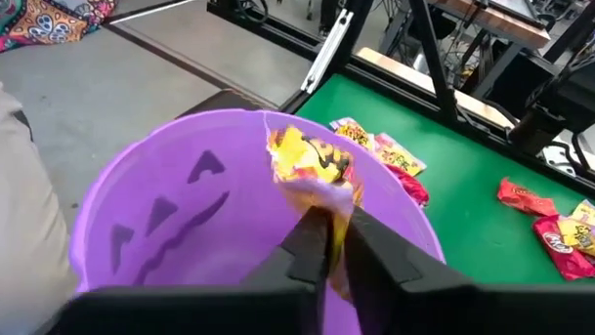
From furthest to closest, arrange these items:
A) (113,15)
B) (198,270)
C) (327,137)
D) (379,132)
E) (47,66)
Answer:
1. (113,15)
2. (47,66)
3. (379,132)
4. (198,270)
5. (327,137)

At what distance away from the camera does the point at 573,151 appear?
21.40 inches

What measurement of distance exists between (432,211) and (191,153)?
1.004ft

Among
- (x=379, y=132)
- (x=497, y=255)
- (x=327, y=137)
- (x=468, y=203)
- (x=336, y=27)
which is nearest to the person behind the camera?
(x=327, y=137)

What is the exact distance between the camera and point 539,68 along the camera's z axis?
2.044 m

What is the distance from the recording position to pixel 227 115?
20.2cm

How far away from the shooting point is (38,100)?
1.488 metres

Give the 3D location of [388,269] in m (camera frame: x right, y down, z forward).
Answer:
(0.019, 0.021, 0.065)

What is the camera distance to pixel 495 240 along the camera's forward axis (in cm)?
38.5

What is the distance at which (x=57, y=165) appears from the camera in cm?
126.7

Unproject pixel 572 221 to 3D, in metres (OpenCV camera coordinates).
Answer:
(0.355, 0.070, 0.404)

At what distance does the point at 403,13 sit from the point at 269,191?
5.739ft

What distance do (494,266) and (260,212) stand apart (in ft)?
0.918

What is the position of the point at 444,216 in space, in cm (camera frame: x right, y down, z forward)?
(18.1, 6.0, 38.9)

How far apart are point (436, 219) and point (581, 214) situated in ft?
0.884

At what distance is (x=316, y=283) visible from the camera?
60 millimetres

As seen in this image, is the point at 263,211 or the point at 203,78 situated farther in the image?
the point at 203,78

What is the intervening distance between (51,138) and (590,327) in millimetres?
1710

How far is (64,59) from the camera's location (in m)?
1.744

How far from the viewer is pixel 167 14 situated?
2410 millimetres

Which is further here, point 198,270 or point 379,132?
point 379,132

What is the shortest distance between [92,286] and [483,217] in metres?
0.430

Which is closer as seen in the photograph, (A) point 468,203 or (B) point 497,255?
(B) point 497,255
